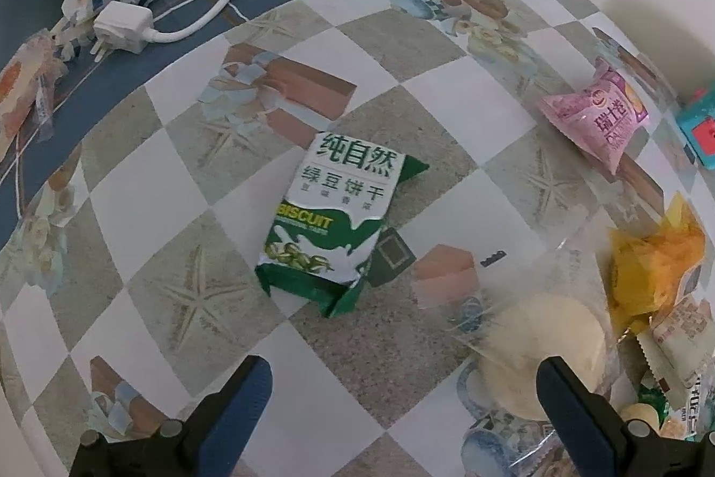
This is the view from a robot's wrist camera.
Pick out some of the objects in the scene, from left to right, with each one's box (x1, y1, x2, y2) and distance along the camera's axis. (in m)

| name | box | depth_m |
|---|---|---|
| green white biscuit packet | [255, 132, 428, 317] | 0.120 |
| clear plastic wrapper | [412, 225, 621, 421] | 0.129 |
| pink snack packet | [537, 57, 649, 174] | 0.155 |
| orange snack wrapper | [609, 194, 705, 333] | 0.135 |

